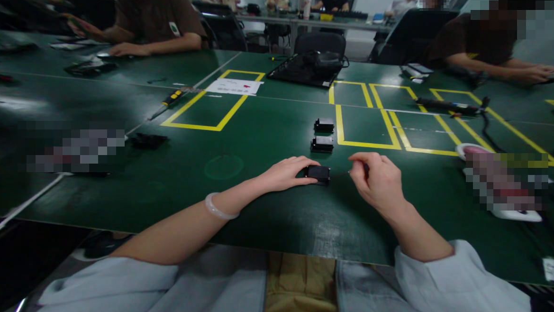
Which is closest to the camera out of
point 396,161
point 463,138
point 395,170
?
point 395,170

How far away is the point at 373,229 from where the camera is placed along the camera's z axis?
26.8 cm

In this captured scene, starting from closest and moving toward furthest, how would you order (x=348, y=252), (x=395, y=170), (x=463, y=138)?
(x=395, y=170) → (x=348, y=252) → (x=463, y=138)

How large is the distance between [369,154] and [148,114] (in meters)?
0.70

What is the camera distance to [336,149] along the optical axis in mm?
412

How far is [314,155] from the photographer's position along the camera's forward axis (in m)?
0.40

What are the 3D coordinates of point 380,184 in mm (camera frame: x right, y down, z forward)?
(140, 52, 187)

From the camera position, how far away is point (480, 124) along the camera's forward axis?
18.56 inches

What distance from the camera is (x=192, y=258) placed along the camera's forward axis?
0.34m

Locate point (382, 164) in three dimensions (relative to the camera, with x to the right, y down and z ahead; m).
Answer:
(0.145, 0.016, 0.188)

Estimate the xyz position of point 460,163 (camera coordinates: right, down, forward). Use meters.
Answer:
(0.517, 0.031, 0.357)

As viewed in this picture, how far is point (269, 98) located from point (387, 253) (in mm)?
680

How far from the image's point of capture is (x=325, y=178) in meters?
0.32

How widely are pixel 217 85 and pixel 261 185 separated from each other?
2.274 feet

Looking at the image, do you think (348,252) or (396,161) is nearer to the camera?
(348,252)

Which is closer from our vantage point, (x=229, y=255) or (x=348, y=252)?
(x=348, y=252)

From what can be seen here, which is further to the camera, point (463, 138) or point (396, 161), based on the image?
point (463, 138)

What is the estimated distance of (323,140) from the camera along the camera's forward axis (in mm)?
388

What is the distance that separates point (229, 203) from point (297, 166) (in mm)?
147

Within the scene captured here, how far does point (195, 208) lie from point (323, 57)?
3.119ft

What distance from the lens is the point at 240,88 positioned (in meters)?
0.68

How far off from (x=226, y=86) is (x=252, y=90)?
0.403ft

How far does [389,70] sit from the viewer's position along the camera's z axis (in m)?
1.49
